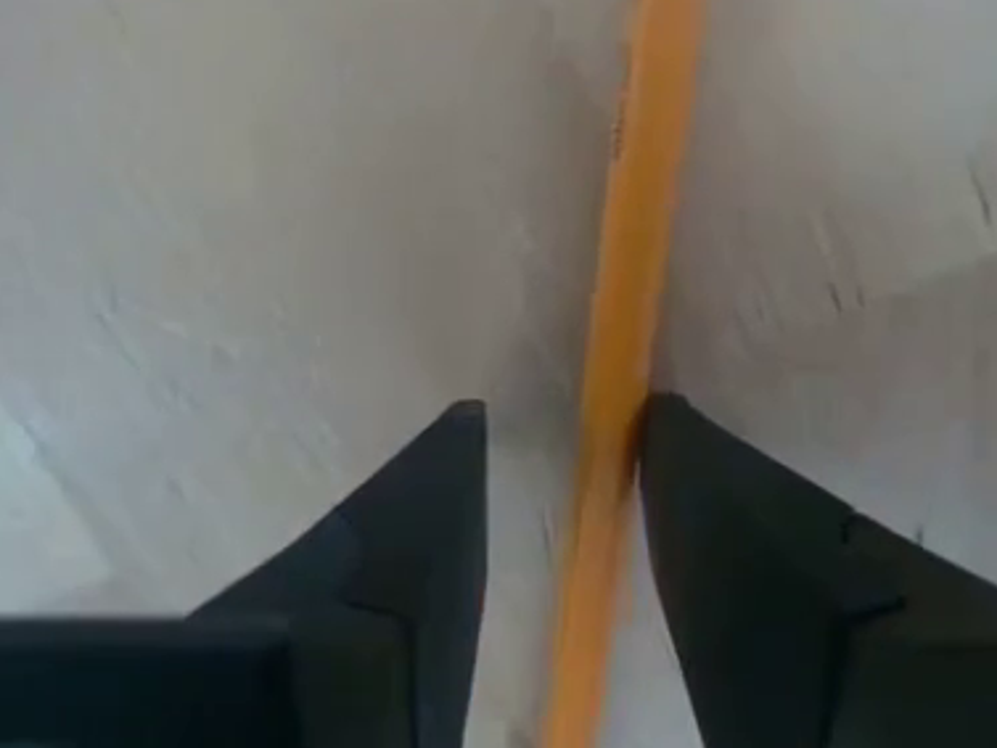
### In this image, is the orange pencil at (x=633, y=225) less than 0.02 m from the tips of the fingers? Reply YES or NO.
NO

